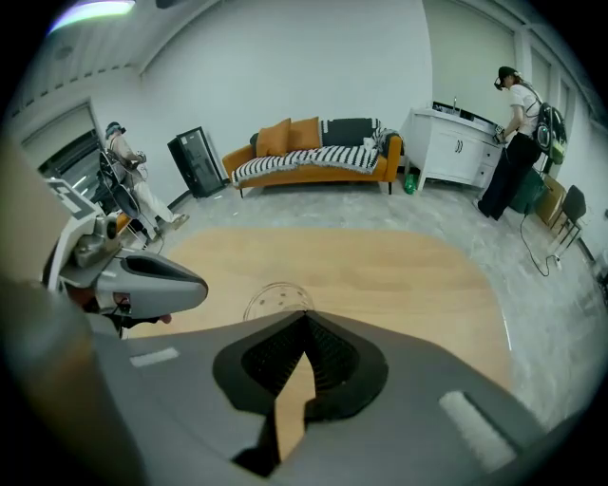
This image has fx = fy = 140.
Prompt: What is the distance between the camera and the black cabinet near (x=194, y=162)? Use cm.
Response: 171.0 cm

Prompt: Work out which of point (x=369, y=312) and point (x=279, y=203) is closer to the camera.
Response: Point (x=369, y=312)

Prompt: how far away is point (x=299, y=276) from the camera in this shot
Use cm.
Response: 29.0 cm

